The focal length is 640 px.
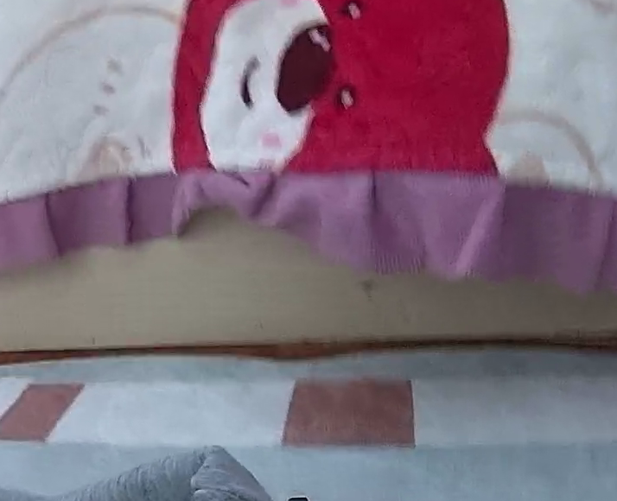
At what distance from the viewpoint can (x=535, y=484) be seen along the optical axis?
0.877ft

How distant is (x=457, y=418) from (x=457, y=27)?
0.195m

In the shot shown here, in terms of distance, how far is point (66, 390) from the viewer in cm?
38.6

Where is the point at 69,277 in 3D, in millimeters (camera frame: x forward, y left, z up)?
(417, 161, -15)

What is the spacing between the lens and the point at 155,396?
0.371 meters

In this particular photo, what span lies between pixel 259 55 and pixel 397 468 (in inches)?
8.65

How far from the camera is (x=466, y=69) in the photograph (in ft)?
0.897

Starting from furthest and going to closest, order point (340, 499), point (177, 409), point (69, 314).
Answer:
point (69, 314) → point (177, 409) → point (340, 499)

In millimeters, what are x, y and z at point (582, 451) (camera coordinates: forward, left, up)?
(286, -136, -92)

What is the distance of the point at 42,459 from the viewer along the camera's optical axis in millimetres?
314

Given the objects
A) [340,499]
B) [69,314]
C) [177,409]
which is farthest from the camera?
[69,314]

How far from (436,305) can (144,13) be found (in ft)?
0.818

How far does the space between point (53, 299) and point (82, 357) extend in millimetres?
46

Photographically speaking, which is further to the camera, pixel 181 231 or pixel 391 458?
pixel 181 231

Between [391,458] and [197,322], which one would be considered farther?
[197,322]

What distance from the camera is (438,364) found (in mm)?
379

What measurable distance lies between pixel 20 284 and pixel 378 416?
264 mm

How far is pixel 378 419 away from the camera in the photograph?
1.085 feet

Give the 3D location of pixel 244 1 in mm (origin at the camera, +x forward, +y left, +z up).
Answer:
(335, 32, 137)

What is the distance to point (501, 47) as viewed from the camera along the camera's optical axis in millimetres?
268

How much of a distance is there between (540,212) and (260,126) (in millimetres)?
145

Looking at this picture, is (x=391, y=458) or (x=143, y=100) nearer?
(x=391, y=458)

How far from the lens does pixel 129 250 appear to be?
16.03 inches
